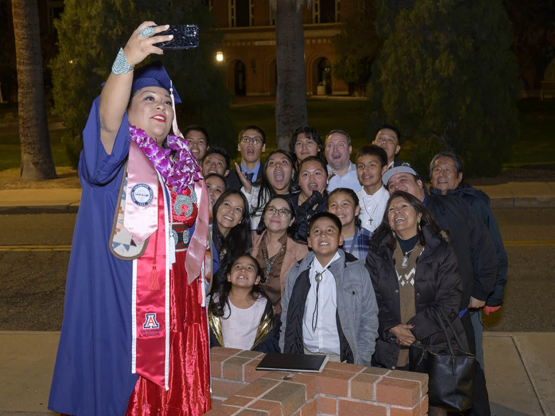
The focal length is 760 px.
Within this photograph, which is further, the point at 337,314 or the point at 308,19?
the point at 308,19

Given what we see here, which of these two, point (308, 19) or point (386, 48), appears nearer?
point (386, 48)

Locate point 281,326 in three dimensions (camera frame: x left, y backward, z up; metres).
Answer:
(-0.03, -4.93, -0.76)

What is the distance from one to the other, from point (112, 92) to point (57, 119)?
1416 inches

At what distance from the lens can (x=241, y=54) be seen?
62.2 metres

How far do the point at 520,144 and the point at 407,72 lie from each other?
8.92 meters

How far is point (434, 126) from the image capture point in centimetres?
1595

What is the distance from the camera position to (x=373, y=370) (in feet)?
11.6

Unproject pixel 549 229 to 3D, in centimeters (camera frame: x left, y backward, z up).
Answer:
(-401, -1120, -32)

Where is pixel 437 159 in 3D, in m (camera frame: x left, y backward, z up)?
(-1.19, -5.65, 0.36)

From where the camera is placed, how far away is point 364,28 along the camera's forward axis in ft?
130

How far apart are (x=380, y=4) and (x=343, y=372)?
49.1ft

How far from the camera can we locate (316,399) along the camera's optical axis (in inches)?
136

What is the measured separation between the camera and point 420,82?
1594 centimetres

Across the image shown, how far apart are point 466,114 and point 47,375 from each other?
11948 millimetres

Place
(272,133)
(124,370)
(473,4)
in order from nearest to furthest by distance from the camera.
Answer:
(124,370) → (473,4) → (272,133)

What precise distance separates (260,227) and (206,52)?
1165 centimetres

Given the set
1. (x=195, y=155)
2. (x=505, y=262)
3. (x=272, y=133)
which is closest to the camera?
(x=505, y=262)

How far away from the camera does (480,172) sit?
16347mm

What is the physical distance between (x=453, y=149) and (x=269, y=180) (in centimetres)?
1010

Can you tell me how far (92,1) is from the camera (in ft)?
53.0

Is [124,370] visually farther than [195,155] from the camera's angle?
No

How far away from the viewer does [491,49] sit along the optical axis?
51.8 ft
